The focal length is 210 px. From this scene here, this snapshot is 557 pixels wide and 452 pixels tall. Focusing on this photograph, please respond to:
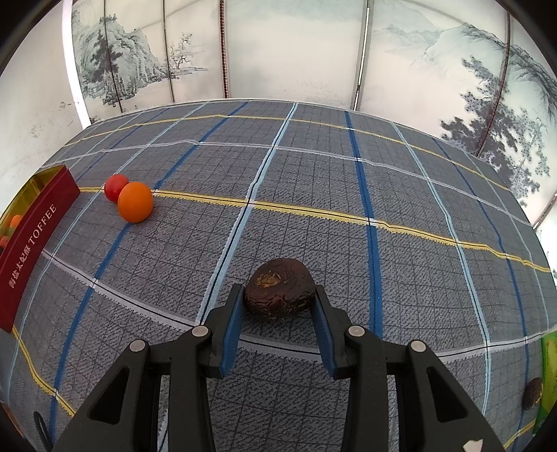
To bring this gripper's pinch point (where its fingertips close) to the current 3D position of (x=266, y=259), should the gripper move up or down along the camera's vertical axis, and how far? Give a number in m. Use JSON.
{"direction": "up", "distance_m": 0.020}

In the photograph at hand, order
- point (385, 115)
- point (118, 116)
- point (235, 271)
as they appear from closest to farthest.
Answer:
1. point (235, 271)
2. point (118, 116)
3. point (385, 115)

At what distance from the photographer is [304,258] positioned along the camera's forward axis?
0.146m

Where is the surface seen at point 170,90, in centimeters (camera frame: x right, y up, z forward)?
(-59.3, 81.3, 88.5)

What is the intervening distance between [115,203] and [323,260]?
0.220 meters

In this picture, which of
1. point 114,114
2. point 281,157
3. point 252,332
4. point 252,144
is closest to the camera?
point 252,332

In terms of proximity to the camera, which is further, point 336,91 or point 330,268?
point 336,91

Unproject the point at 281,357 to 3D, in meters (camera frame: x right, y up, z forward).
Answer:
(0.003, -0.067, 0.104)

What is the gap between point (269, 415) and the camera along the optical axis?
0.082m

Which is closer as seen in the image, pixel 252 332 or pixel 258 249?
pixel 252 332

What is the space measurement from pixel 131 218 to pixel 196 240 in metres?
0.067

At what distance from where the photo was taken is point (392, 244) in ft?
0.512

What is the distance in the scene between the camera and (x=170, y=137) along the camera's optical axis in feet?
0.932

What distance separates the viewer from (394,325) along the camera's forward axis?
0.112 m

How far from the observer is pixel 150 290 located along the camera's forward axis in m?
0.126

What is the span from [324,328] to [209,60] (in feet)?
3.216

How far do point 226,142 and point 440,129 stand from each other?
28.29 inches

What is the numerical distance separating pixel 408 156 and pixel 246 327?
310mm

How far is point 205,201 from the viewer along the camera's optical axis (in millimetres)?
183

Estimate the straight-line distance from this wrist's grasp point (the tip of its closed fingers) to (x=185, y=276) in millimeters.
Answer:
64

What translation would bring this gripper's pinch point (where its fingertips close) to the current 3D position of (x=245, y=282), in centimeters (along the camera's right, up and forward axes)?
(-2.1, 0.6, 0.4)

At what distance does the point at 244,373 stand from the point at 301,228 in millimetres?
110

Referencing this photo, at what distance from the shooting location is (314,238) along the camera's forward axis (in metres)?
0.158

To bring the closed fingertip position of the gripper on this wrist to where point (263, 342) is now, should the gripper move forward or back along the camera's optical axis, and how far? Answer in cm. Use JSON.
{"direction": "back", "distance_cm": 2.0}

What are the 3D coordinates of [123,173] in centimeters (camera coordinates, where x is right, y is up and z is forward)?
(-20.3, 8.3, 22.3)

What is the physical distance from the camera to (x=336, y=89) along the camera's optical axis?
1.979 ft

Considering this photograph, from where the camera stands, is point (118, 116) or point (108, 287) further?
point (118, 116)
